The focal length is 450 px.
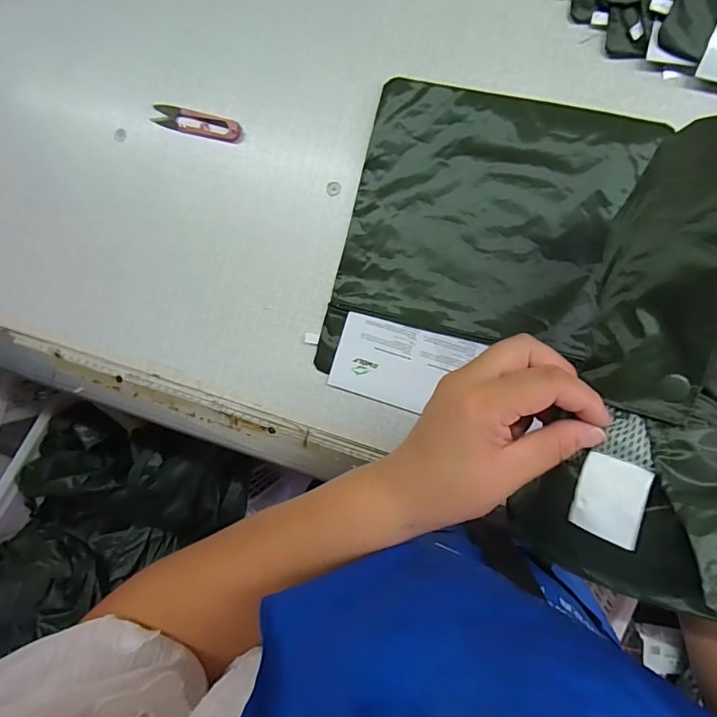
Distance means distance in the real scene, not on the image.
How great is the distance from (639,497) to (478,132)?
0.349 meters

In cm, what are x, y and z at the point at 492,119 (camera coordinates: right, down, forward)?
(12.5, -22.4, 41.9)

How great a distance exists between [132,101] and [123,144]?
0.048 m

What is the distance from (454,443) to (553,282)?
26.2 centimetres

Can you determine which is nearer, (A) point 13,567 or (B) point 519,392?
(B) point 519,392

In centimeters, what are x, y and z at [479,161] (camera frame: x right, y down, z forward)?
(11.5, -18.7, 42.4)

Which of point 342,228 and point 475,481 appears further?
point 342,228

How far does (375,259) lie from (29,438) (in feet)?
3.186

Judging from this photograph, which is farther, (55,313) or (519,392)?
(55,313)

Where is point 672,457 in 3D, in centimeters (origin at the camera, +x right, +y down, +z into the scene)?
(15.2, 4.8, 21.6)

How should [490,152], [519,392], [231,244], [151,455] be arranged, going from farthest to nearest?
[151,455]
[231,244]
[490,152]
[519,392]

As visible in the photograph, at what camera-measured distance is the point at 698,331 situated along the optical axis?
0.207 meters

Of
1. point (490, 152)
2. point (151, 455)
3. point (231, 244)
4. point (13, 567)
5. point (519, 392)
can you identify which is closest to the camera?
point (519, 392)

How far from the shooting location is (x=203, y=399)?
1.554 feet

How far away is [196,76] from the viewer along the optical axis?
19.14 inches

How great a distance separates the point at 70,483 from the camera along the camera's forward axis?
0.888 meters

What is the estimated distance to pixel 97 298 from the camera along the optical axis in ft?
1.619

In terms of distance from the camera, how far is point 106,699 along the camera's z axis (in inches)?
7.81

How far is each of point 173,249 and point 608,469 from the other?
0.451 meters

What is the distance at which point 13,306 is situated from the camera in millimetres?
510

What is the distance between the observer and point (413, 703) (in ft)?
0.502

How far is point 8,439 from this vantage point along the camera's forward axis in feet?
4.778

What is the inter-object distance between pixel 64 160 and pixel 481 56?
45.5 centimetres
